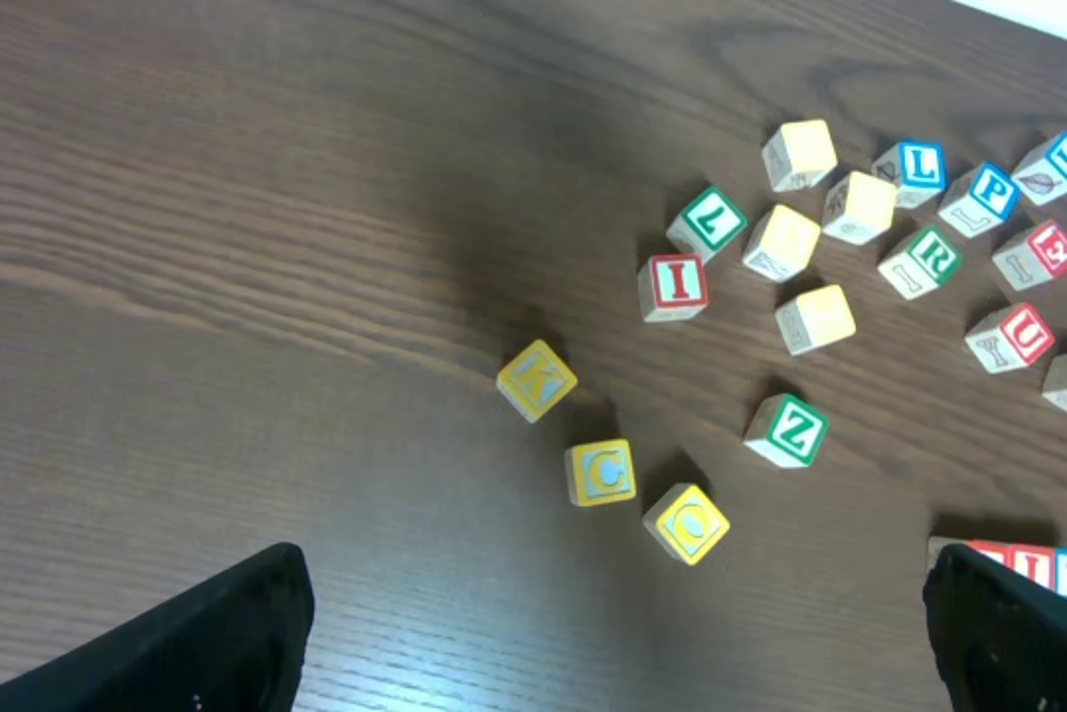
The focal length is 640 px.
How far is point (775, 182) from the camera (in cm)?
40.2
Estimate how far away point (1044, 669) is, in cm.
7.1
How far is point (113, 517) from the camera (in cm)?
30.4
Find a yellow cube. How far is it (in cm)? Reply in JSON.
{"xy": [536, 382], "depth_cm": 32.5}
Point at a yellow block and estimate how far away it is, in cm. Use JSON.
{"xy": [597, 463], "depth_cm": 32.3}
